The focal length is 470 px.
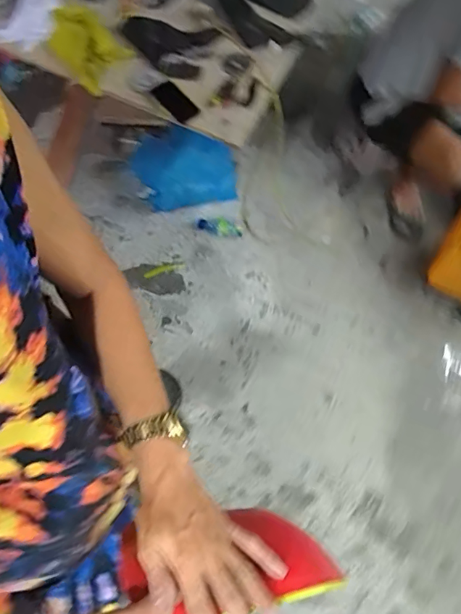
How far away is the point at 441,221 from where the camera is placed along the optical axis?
1.69 m

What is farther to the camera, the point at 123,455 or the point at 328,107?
the point at 328,107

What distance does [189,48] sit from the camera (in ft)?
4.91

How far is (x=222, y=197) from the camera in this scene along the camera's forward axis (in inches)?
67.34

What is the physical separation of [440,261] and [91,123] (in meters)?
1.43

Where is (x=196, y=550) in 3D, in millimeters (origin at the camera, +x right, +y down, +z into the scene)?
(-29, 212, 395)

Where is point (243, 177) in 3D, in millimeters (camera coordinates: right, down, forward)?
(47, -467, 1710)

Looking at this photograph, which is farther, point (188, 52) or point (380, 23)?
point (380, 23)

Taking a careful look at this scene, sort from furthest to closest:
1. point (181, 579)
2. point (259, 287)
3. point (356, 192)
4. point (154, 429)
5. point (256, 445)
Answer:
point (356, 192) > point (259, 287) > point (256, 445) > point (154, 429) > point (181, 579)

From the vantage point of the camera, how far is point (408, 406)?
57.83 inches

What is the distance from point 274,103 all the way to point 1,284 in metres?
1.37

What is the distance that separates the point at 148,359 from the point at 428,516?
1190mm

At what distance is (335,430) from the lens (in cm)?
143.1

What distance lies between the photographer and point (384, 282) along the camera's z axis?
1.65m

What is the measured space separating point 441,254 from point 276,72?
82.3cm

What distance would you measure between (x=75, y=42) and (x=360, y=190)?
3.547ft

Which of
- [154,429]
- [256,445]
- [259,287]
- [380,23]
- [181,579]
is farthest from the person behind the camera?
[380,23]

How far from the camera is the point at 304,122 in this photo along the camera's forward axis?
1.81 m

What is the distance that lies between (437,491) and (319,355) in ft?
1.76

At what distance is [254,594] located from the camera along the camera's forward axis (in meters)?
0.38

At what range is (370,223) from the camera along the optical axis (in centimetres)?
174.4

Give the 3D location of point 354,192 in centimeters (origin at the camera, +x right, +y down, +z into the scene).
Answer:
(47.2, -43.6, 178.5)

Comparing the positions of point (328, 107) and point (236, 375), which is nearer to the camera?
point (236, 375)
